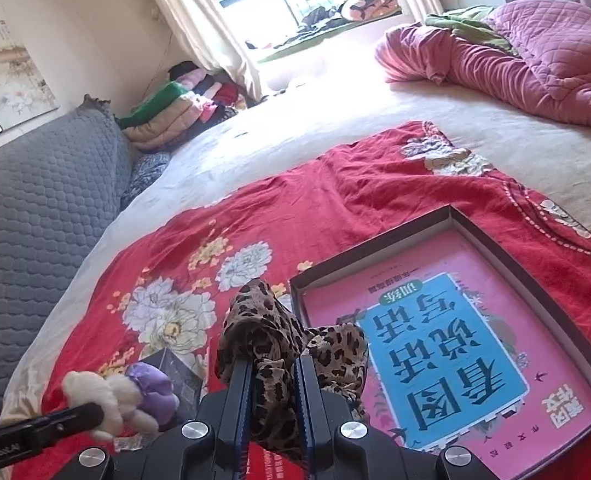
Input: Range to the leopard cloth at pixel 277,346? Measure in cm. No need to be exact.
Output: 12 centimetres
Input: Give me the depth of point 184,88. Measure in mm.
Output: 1867 millimetres
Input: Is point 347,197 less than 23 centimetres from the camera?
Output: No
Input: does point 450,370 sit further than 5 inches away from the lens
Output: Yes
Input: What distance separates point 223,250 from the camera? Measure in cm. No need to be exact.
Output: 62 centimetres
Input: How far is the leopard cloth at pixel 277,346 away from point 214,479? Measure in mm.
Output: 60 millimetres
